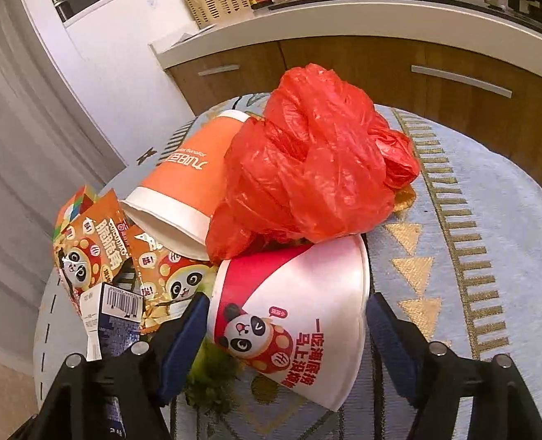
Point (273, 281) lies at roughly 11.2 cm from the camera.
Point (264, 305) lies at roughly 10.8 cm from the camera.
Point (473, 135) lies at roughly 27.2 cm from the camera.
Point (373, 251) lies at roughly 15.0 cm from the camera.
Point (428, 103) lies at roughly 28.9 cm from the camera.
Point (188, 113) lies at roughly 69.6 cm from the camera.
